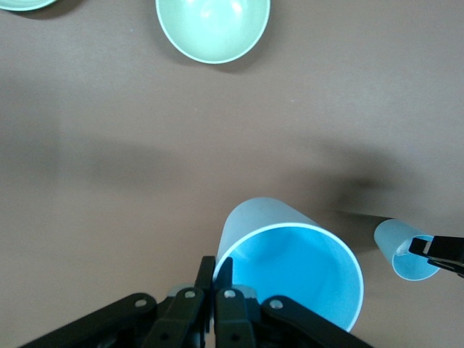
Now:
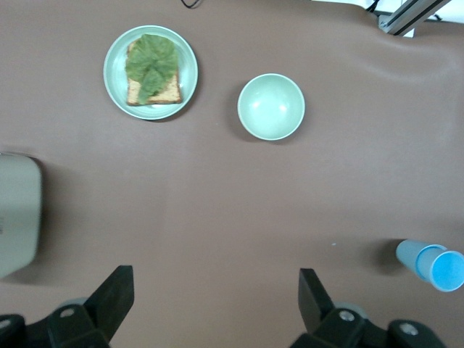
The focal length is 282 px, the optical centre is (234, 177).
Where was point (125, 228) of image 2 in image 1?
[1, 182]
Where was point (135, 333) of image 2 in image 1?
[34, 310]
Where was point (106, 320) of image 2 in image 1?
on the gripper
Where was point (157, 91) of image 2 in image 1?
out of view
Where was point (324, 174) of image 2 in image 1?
[293, 123]
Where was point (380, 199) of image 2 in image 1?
[367, 164]
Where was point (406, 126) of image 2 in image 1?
[425, 58]
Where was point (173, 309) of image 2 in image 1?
[81, 285]
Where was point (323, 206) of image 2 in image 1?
[286, 169]
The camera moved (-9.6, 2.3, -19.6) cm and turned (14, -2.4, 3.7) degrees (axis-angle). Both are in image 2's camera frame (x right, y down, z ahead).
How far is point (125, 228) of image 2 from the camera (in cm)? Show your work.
Match in image 1: (1, 182)
Lens distortion: small
With the camera's turn undone = (1, 182) rotated by (-14, 2.4, -3.7) degrees = (14, 266)
Parallax in x = 14 − 125 = -111 px
Pixels from centre = 14 − 234 = -220 px
Depth = (focal length × move right − pixels from centre × move ahead) / parallax = (282 × (-9.6) − (-220) × (-19.6)) / (-111) = (-2707.2 − 4312) / (-111) = -7019.2 / (-111) = 63.2 cm
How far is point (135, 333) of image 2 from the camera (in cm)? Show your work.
Match in image 1: (34, 310)
Lens distortion: small
With the camera's turn undone = (34, 310) rotated by (-14, 2.4, -3.7) degrees = (32, 416)
Parallax in x = 32 − 135 = -103 px
Pixels from centre = 32 − 234 = -202 px
Depth = (focal length × move right − pixels from centre × move ahead) / parallax = (282 × (-9.6) − (-202) × (-19.6)) / (-103) = (-2707.2 − 3959.2) / (-103) = -6666.4 / (-103) = 64.7 cm
